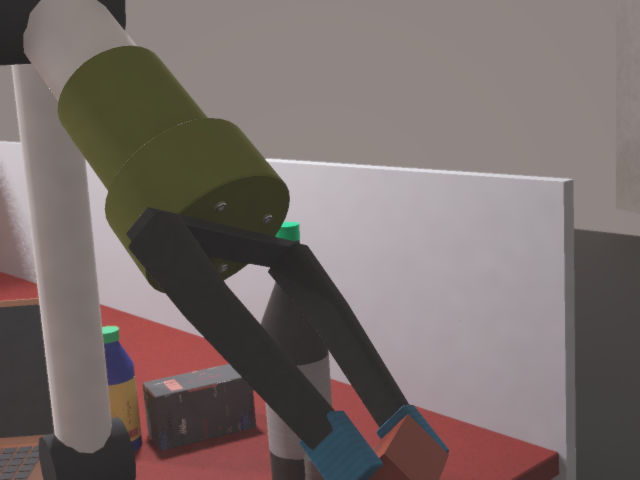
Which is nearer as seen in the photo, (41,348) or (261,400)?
(41,348)

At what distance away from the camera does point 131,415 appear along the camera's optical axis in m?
1.150

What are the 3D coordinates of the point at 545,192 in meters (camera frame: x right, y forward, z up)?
(0.255, 1.024, 0.054)

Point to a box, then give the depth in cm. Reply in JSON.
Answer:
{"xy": [198, 406], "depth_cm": 116.6}

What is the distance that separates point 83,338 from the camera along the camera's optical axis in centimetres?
70.9

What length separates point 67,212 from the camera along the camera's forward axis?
681 mm

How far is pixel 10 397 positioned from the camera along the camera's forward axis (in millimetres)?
1190

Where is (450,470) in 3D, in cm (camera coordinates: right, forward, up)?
(15.1, 104.9, -26.8)

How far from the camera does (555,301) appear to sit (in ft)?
3.415

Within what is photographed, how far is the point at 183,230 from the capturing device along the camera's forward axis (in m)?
0.333

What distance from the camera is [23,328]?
121.5 centimetres

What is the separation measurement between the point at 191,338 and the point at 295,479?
2.088ft

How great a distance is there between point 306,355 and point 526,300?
27.7cm

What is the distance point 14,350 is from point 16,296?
2.754 feet

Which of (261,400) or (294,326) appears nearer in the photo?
(294,326)

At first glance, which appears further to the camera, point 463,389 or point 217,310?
point 463,389

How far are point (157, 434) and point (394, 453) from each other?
0.894 metres

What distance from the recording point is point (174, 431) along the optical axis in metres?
1.157
